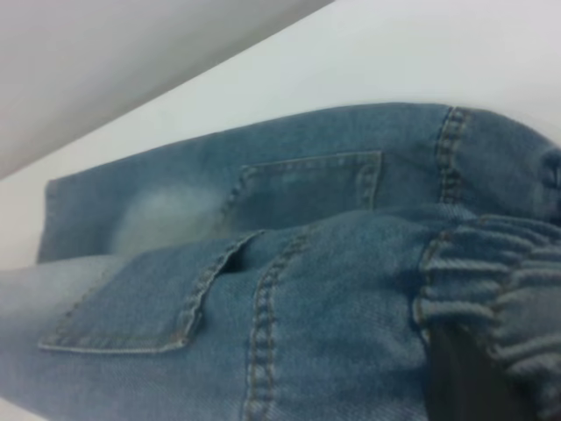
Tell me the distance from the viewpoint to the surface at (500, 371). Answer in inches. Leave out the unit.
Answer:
3.9
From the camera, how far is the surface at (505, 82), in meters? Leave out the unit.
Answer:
0.283
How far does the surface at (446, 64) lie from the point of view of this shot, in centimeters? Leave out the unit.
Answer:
30.6
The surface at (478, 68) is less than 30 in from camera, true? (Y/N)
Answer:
Y
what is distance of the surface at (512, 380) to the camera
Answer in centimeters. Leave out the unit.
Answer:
9.7
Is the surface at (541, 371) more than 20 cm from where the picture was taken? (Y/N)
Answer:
N
